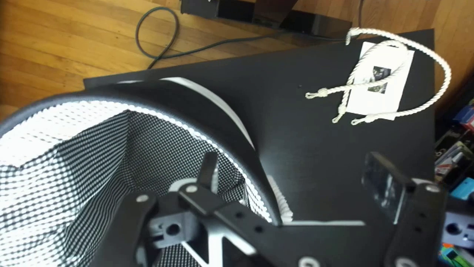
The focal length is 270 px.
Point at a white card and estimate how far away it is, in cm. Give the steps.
Position in the image: (372, 100)
Opposite edges: (371, 113), (389, 46)
Apparent span = √((389 − 371)² + (113 − 46)²) = 69 px
Actual span ≈ 17.4 cm
Distance from the camera = focal length × actual span ÷ apparent span = 270 × 17.4 ÷ 69 = 68.1 cm
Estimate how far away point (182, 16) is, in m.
1.120
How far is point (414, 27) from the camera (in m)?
1.193
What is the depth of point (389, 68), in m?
0.699
